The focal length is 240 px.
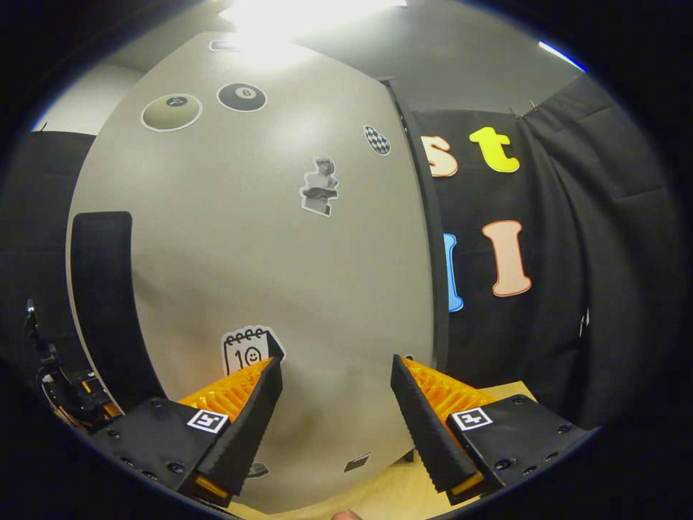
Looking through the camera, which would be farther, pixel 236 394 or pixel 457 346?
pixel 457 346

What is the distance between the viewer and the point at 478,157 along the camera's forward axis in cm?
78.1

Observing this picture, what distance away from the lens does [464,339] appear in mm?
720

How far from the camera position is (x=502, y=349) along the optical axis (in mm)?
674

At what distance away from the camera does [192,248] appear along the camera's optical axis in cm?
11.0

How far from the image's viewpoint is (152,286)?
9.1 centimetres

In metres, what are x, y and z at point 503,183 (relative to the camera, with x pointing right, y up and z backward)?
(0.645, 0.354, -0.739)

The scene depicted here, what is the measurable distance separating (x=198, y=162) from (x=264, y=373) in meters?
0.151

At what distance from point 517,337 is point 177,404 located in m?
0.983

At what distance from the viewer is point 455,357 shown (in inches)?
28.29

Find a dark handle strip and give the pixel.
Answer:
(102, 303)

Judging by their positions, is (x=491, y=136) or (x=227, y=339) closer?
(x=227, y=339)

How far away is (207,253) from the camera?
4.58 inches

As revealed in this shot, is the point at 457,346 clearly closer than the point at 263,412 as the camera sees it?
No

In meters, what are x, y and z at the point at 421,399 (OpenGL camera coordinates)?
(0.037, -0.074, -0.087)

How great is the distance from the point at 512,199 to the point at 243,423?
1.026 metres

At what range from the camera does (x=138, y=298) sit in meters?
0.083

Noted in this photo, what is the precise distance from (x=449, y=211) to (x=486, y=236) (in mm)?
176
